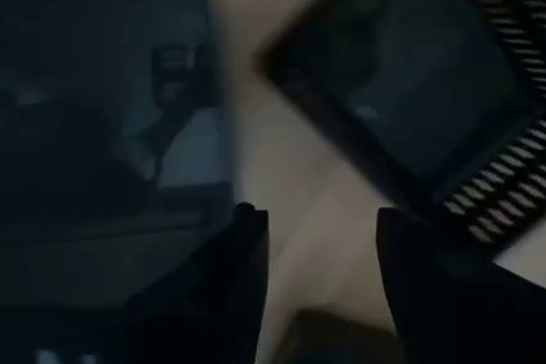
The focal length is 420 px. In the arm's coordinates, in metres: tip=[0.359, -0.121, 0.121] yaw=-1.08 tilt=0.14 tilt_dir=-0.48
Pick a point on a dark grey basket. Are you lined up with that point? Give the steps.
Dark grey basket: pixel (41, 139)
Spot straight below the gripper: (282, 127)
Error right in the image: about -0.127 m
Error up in the image: about -0.001 m
Image right, in the arm's axes = (cos(yaw), sin(yaw)) = (cos(-1.08), sin(-1.08)) = (0.471, -0.882)
Image up, in the arm's axes = (-sin(yaw), cos(yaw)) = (0.882, 0.471)
Move = error right * image right + error up * image up = -0.127 * (0.471, -0.882) + (-0.001) * (0.882, 0.471) = (-0.061, 0.112) m
New position = tip + move = (0.359, -0.121) + (-0.061, 0.112) = (0.298, -0.009) m
Distance to move = sqrt((-0.061)^2 + 0.112^2) = 0.128 m
Lined up (within 0.02 m)? 0.128 >= 0.02, so no
